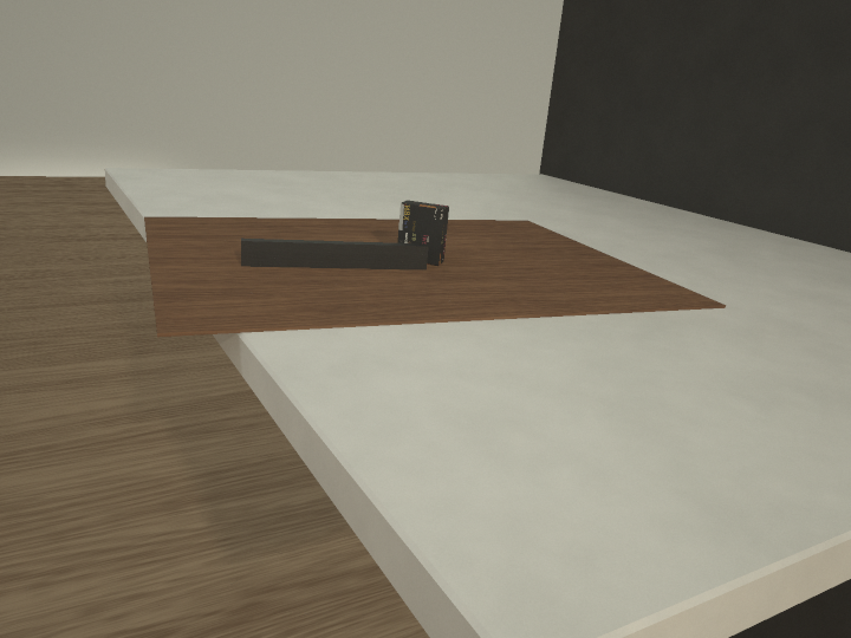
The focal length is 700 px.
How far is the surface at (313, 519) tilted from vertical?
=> 90 deg.
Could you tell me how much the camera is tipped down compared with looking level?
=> 19 deg.
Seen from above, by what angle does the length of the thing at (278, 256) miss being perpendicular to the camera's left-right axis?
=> 74 deg.
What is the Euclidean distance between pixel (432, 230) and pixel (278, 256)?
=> 134 millimeters.
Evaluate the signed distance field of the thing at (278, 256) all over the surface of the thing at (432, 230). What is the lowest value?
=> 11 millimeters.
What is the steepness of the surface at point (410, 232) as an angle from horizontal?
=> 90 deg.
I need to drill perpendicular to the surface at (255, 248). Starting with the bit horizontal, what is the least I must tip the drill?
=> 0 deg.
